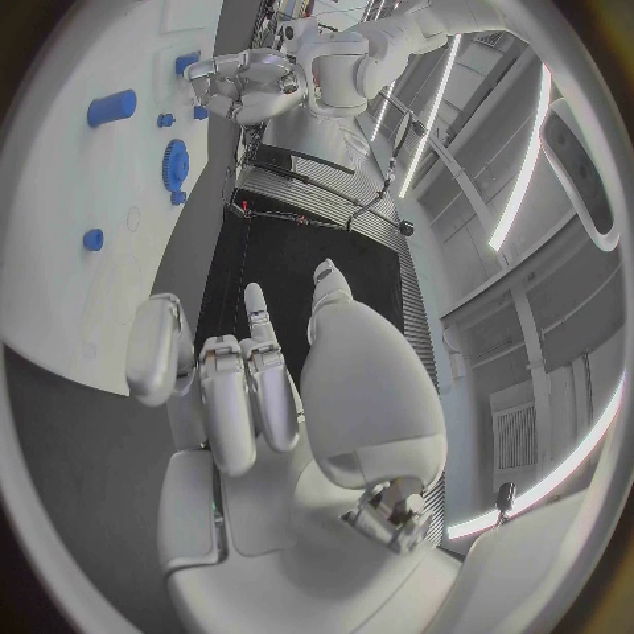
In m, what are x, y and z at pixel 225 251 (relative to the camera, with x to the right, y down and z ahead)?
(-0.462, -0.285, 0.872)

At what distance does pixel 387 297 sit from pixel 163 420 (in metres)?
1.404

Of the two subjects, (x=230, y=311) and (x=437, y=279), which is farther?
(x=437, y=279)

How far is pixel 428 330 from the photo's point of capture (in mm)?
1644

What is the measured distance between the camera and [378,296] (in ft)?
4.128

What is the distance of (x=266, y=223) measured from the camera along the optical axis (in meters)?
1.011

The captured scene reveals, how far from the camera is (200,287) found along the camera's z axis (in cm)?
47.5

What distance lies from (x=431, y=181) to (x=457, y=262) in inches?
52.99

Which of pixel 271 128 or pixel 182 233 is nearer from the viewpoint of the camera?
pixel 182 233

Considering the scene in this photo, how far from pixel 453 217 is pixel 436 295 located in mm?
1292

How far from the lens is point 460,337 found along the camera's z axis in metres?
1.855

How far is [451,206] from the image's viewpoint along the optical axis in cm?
218.6

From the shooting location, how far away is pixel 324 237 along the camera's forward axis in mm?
1164

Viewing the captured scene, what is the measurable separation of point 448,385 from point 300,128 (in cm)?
228.9

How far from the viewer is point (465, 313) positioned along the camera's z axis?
5.602 feet

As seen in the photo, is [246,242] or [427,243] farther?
[427,243]

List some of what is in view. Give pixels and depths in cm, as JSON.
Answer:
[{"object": "gear", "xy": [176, 164], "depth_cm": 17.0}]

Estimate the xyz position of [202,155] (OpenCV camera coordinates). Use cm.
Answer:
(-22.4, -26.9, 27.0)
